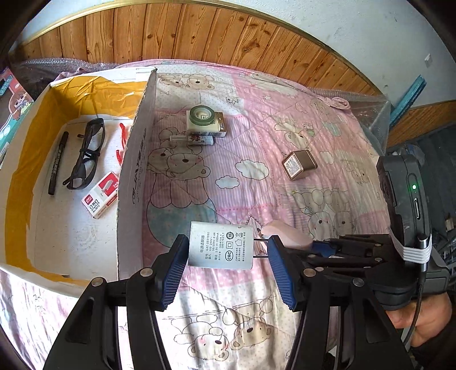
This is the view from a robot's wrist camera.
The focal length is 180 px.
Would the small tube at (196, 140) need a longer hook than the white power adapter at (221, 250) to pull it in to the camera? Answer: yes
Which statement about distance from the camera is true: the white power adapter at (221, 250) is nearer or the small tube at (196, 140) is nearer? Answer: the white power adapter is nearer
